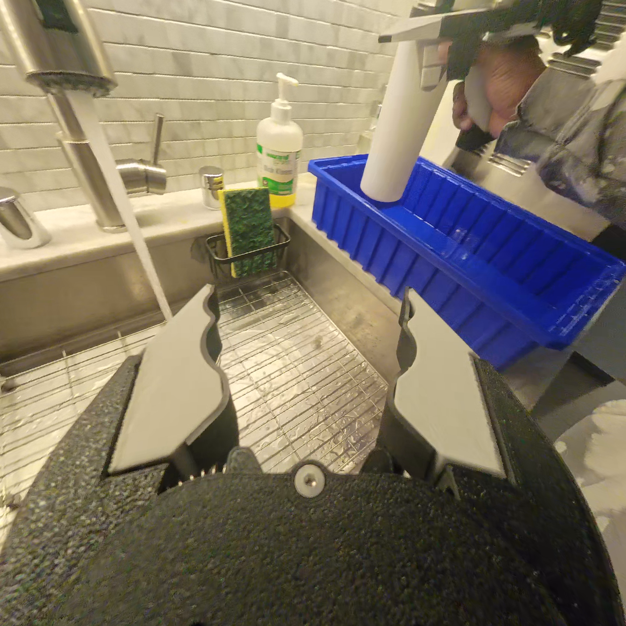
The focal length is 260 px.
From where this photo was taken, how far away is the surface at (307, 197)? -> 56.5 cm
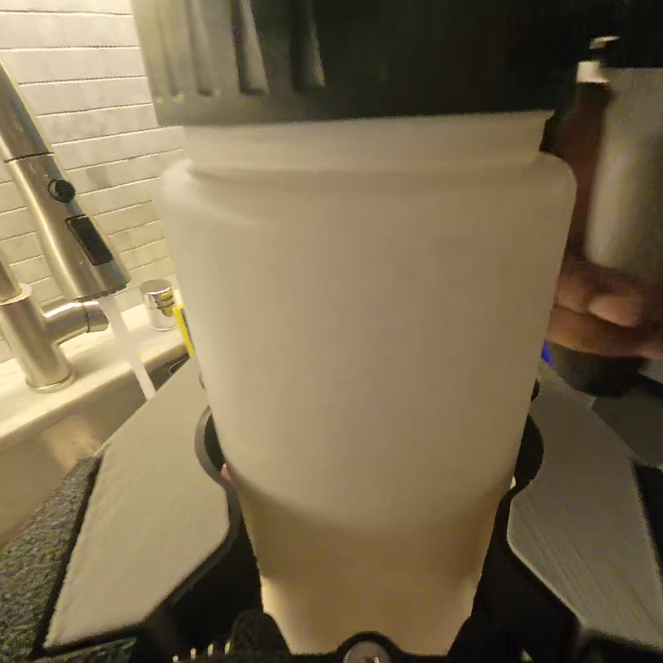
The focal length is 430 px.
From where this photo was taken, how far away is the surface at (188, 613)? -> 6.1 cm
